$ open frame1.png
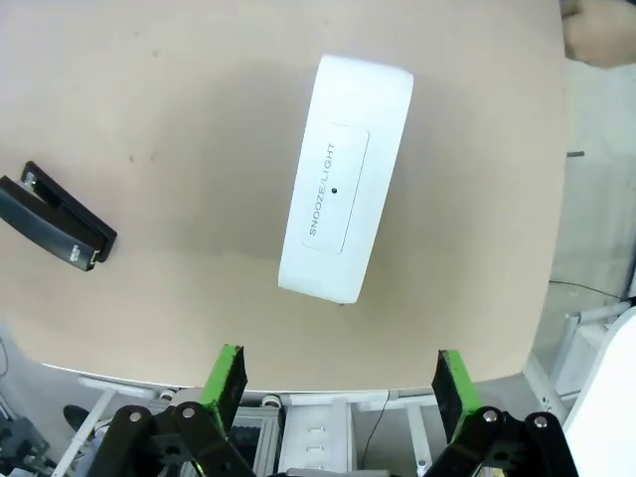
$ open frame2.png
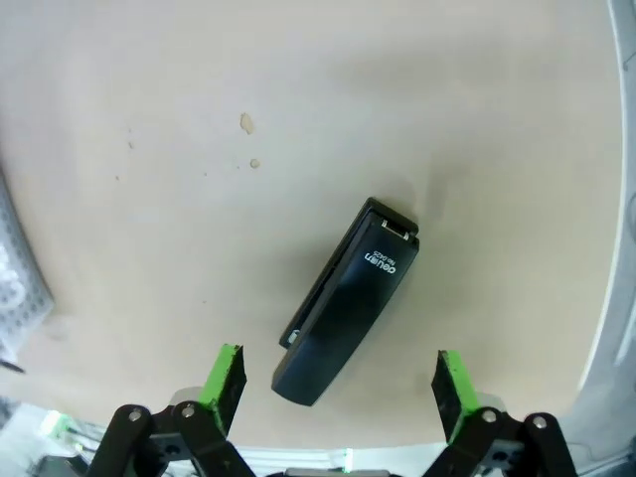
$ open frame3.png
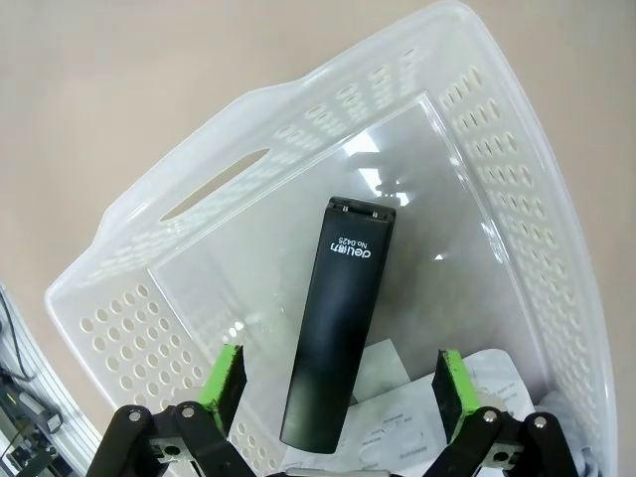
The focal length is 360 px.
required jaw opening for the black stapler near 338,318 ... 3 centimetres.
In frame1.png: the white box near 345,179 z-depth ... 18 centimetres.
